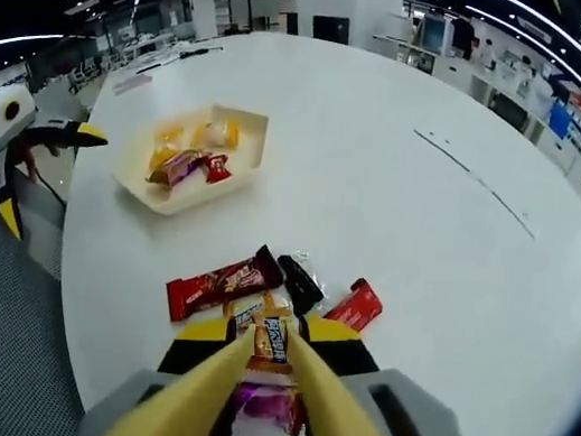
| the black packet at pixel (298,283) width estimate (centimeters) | 2.3 |
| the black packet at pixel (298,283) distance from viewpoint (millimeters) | 180 |
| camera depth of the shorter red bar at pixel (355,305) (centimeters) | 16.0 |
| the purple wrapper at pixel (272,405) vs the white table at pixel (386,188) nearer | purple wrapper |
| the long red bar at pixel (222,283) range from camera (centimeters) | 18.0 |
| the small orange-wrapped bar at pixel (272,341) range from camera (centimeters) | 11.5 |
